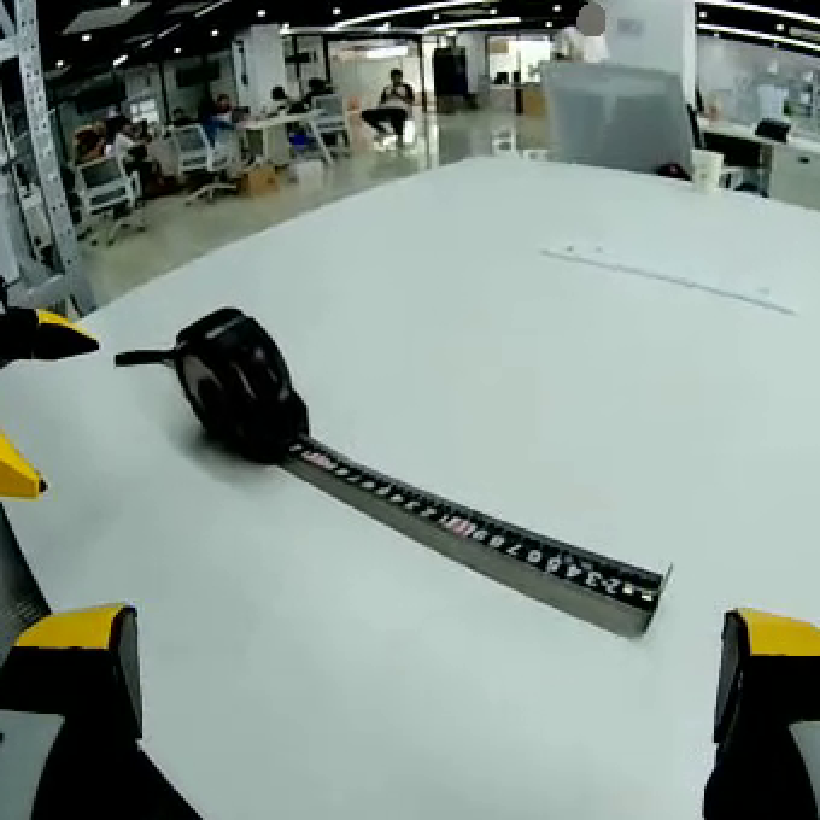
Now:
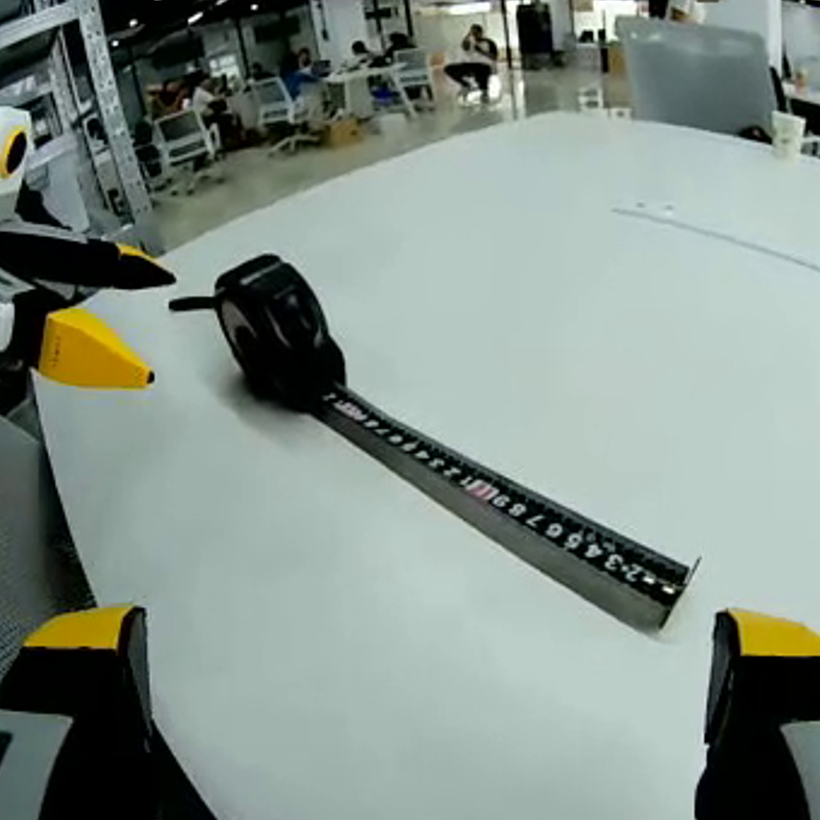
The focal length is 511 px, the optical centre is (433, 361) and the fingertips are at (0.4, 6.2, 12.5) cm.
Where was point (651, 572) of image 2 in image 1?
[630, 583]
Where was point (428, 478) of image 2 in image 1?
[403, 519]
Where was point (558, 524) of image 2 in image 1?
[537, 550]
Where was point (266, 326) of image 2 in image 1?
[233, 379]
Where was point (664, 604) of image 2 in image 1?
[645, 610]
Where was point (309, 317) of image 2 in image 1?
[276, 370]
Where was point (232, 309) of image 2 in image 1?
[196, 363]
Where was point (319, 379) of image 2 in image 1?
[284, 431]
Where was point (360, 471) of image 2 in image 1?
[331, 515]
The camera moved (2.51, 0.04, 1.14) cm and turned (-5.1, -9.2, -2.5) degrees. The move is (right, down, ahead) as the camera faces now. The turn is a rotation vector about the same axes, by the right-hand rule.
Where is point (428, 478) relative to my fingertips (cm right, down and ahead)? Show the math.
In image 1: (403, 519)
Lens distortion: small
Without the rotation = (403, 519) rotated by (5.1, 9.2, 2.5) degrees = (479, 471)
Disparity in x = 479 − 428 = 51 px
Pixels from centre = 479 − 433 = 46 px
Depth = (focal length × move right − pixels from centre × move ahead) / disparity = (511 × 2.51 − 46 × 1.14) / 51 = (1282.61 − 52.44) / 51 = 1230.17 / 51 = 24.1 cm
Right of the camera = (x − centre x) × depth / focal length = (428 − 433) × 24.1 / 511 = -0.2 cm
Down from the camera = (y − centre y) × depth / focal length = (478 − 361) × 24.1 / 511 = 5.5 cm
From the fingertips = (right, down, depth) − fingertips = (-0.2, 5.5, 24.1) − (0.4, 6.2, 12.5) = (-0.6, -0.7, 11.6) cm
Between the fingers? no
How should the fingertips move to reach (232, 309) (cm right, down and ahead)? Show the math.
In image 1: (196, 363)
Lens distortion: too large to triangulate
Estimated depth ≈ 30.0 cm
Right of the camera ≈ -12.5 cm
Down from the camera ≈ -3.2 cm
From the fingertips = (right, down, depth) − fingertips = (-12.5, -3.2, 30.0) − (0.4, 6.2, 12.5) = (-12.9, -9.4, 17.5) cm
Between the fingers? no
